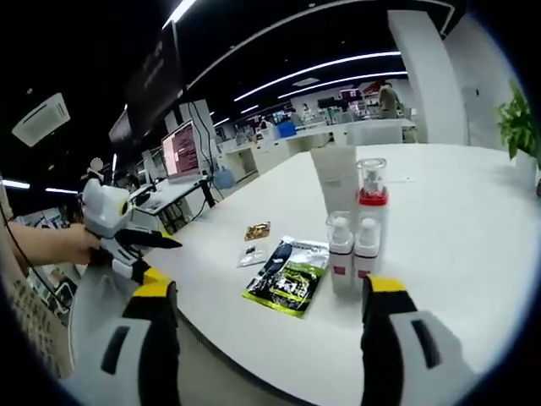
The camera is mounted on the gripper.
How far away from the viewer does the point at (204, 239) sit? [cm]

The point at (204, 239) sits about 48.4 cm away.

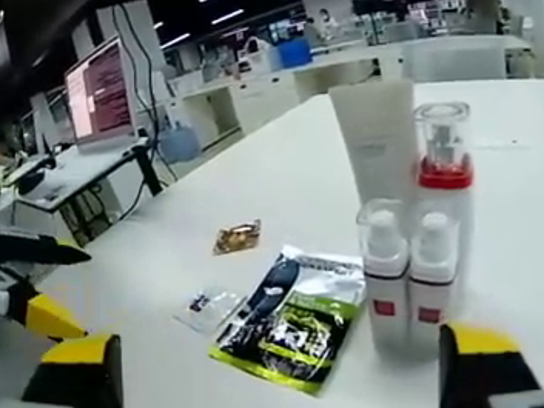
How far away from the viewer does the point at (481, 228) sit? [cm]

The point at (481, 228) sits about 30.5 cm away.

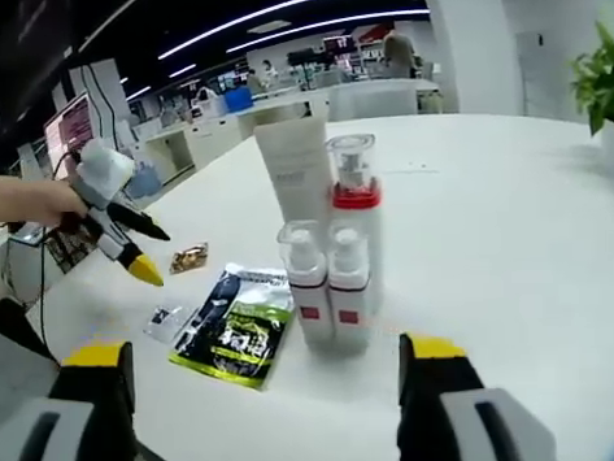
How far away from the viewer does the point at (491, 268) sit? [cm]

The point at (491, 268) sits about 26.7 cm away.

